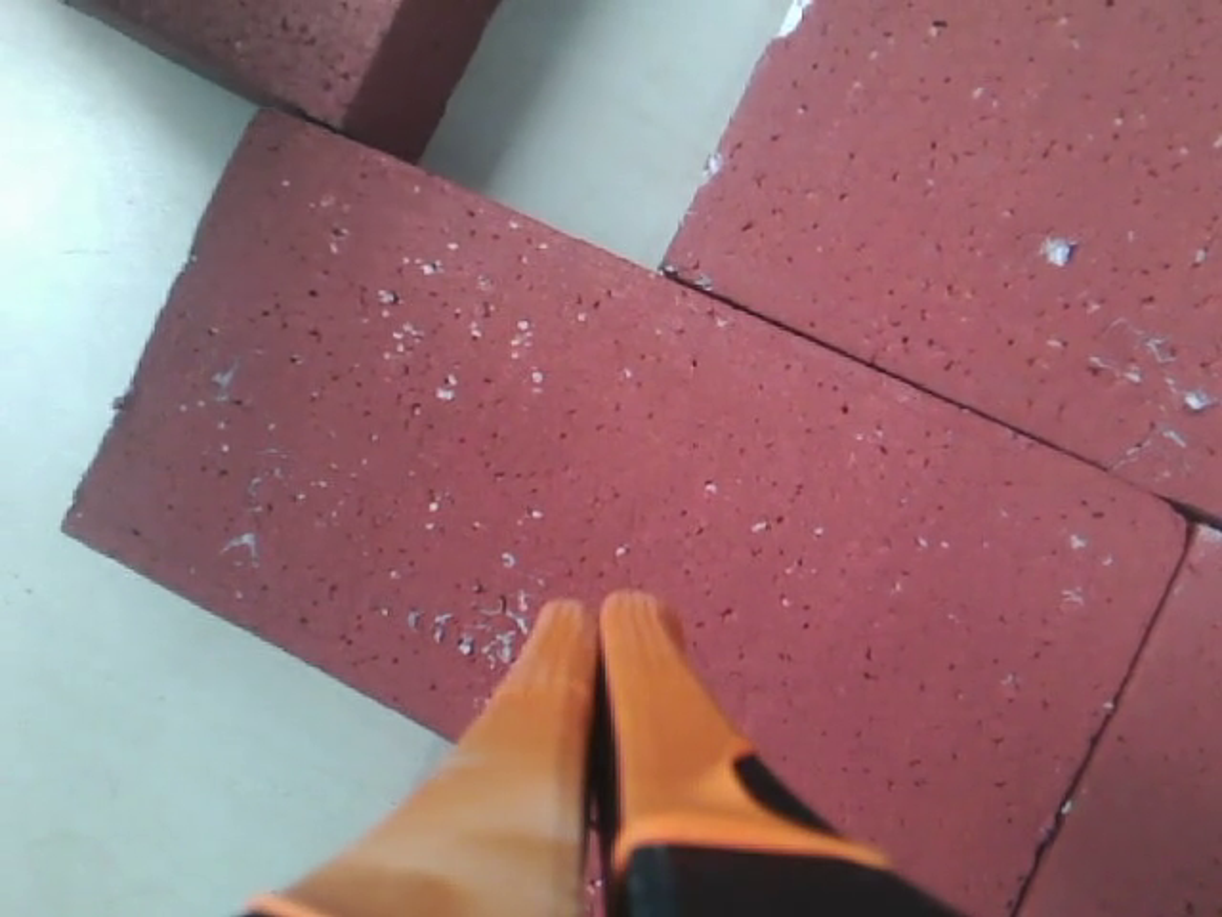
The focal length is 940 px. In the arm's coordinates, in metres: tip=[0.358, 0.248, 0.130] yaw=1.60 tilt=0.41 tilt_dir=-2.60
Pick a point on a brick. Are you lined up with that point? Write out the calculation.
Brick: pixel (413, 419)
Spot straight below the gripper: (685, 556)
Gap right in the picture ~ -0.066 m
Gap up in the picture ~ 0.030 m
Picture right, in the arm's axes = (cos(yaw), sin(yaw)) = (cos(1.60), sin(1.60)) = (-0.029, 1.000)
Picture up, in the arm's axes = (-sin(yaw), cos(yaw)) = (-1.000, -0.029)
Move = gap right * picture right + gap up * picture up = -0.066 * (-0.029, 1.000) + 0.030 * (-1.000, -0.029) = (-0.028, -0.067) m
Goal = tip + move = (0.358, 0.248) + (-0.028, -0.067) = (0.330, 0.181) m
Distance to move = sqrt((-0.028)**2 + (-0.067)**2) = 0.073 m
Lined up (within 0.02 m)? 0.073 >= 0.02, so no
